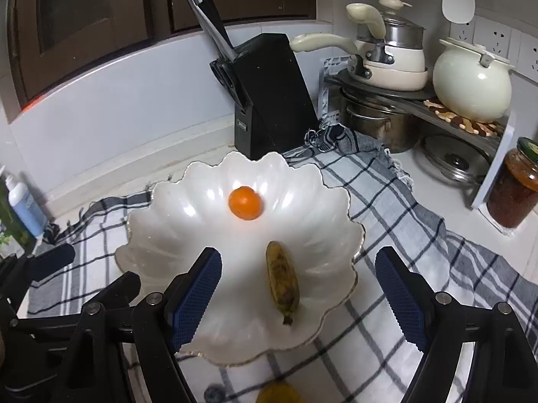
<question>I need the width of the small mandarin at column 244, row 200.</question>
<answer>5.0 centimeters.</answer>
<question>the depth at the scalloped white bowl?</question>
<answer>32.2 centimeters.</answer>
